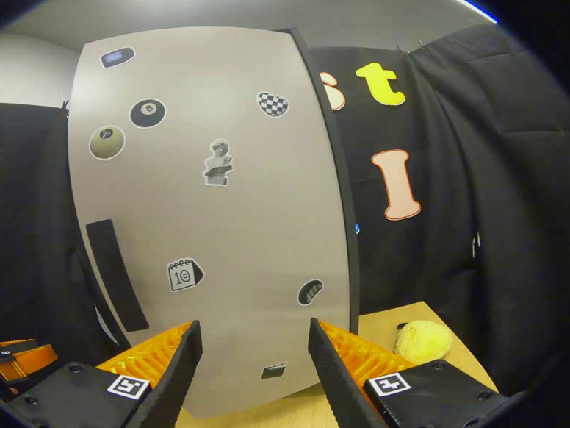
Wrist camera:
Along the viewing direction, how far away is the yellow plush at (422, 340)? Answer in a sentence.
Seen from the camera, the yellow plush at (422, 340) lies at a depth of 46.3 cm.

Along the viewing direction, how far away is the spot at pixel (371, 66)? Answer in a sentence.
Seen from the camera, the spot at pixel (371, 66) lies at a depth of 87.7 cm.

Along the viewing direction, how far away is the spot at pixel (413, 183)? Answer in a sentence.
Seen from the camera, the spot at pixel (413, 183) lies at a depth of 87.0 cm.

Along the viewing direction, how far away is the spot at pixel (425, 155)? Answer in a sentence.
Seen from the camera, the spot at pixel (425, 155) lies at a depth of 86.6 cm.

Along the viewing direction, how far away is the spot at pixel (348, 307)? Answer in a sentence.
Seen from the camera, the spot at pixel (348, 307) lies at a depth of 37.6 cm.

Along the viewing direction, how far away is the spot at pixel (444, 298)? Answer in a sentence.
Seen from the camera, the spot at pixel (444, 298) lies at a depth of 80.2 cm.

